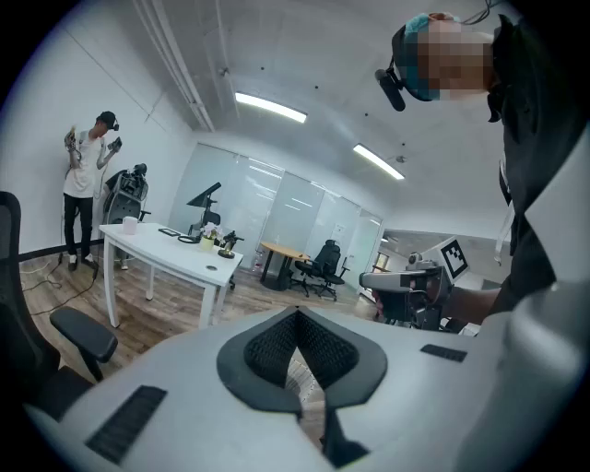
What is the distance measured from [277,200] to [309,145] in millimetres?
1633

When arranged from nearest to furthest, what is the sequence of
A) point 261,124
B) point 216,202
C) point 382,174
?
point 216,202
point 261,124
point 382,174

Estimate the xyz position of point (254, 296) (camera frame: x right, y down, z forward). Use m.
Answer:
(-0.624, 0.883, 2.011)

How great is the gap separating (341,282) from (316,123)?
364.5 cm

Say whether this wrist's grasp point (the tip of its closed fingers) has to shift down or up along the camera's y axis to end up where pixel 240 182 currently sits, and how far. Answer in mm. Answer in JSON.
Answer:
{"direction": "up", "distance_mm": 1338}

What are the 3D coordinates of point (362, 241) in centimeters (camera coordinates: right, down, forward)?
(189.1, 8.4, 370.4)

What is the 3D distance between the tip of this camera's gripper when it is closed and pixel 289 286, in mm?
2893

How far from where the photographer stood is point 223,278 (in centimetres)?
64.3

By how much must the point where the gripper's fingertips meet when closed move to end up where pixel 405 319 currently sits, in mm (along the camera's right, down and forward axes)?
(197, 98, 90)

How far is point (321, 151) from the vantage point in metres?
3.15

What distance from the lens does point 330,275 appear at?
3.09 meters

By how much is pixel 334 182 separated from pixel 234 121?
2.95 meters

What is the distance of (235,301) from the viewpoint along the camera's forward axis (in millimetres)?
1672

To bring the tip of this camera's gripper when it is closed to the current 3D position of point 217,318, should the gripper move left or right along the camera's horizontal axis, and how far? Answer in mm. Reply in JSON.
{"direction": "left", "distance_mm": 755}

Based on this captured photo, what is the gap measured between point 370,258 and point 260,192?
3442 mm

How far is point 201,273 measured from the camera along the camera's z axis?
59.2 cm

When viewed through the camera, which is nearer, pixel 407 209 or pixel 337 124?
pixel 337 124

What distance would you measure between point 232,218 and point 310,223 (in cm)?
178.5

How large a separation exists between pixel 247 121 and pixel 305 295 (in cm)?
426.7

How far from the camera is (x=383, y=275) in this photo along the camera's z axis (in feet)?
0.65

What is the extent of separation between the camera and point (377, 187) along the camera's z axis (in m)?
3.53

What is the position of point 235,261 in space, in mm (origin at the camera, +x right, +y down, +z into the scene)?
(-441, 165, 974)

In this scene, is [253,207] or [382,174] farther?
[382,174]

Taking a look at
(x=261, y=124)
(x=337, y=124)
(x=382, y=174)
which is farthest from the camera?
(x=382, y=174)

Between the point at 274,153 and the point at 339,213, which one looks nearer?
the point at 274,153

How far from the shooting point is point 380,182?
351.8 centimetres

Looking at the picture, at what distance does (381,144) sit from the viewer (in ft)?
8.03
